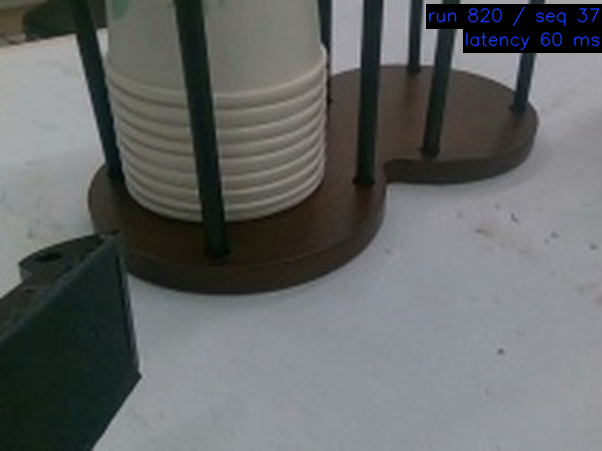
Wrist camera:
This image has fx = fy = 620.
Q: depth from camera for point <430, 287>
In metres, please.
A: 0.195
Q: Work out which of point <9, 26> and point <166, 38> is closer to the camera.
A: point <166, 38>
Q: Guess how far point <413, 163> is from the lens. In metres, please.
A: 0.245
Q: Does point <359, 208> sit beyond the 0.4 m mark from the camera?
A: No
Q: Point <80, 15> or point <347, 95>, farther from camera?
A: point <347, 95>
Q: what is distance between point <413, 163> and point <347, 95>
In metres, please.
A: 0.068
